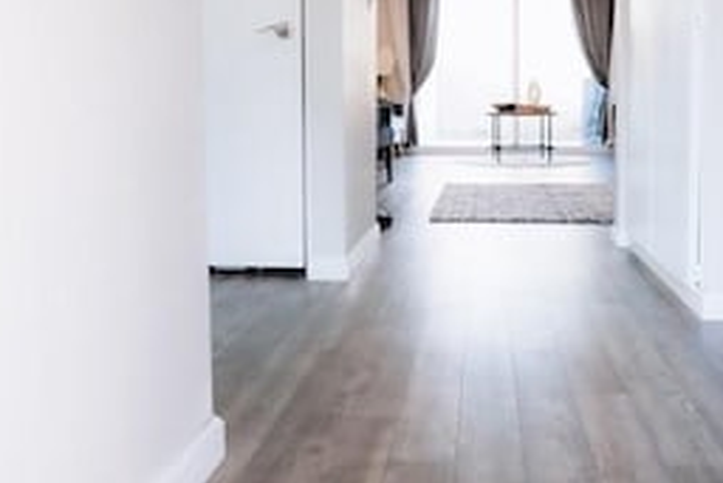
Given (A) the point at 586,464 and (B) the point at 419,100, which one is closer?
(A) the point at 586,464

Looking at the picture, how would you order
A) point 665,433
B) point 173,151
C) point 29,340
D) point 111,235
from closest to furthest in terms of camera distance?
1. point 29,340
2. point 111,235
3. point 173,151
4. point 665,433

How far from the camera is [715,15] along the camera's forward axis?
2.59 metres

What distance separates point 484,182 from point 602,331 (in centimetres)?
467

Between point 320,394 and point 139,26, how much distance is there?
1.05 meters

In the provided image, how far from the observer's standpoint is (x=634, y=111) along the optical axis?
12.4 feet

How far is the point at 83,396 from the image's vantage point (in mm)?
1208

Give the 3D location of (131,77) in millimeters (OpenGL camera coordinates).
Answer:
(-335, 244, -1356)

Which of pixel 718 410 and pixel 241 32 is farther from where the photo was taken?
pixel 241 32

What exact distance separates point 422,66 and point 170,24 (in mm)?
9027

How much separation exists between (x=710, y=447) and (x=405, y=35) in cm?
892

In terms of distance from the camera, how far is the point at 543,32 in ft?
34.1

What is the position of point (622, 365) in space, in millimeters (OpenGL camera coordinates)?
(660, -307, -2302)

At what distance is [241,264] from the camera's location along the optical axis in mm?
3602

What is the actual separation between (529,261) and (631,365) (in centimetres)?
153

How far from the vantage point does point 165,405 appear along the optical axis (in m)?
1.52

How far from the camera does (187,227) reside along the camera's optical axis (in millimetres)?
1633

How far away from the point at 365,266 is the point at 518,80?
24.3 feet

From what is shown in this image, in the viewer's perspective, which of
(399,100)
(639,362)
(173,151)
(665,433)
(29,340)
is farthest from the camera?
(399,100)

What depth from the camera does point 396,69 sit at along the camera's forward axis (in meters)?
10.3

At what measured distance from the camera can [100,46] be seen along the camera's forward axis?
4.06 ft

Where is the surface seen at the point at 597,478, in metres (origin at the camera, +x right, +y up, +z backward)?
(0.42, -0.41, -1.63)

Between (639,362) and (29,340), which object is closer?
(29,340)
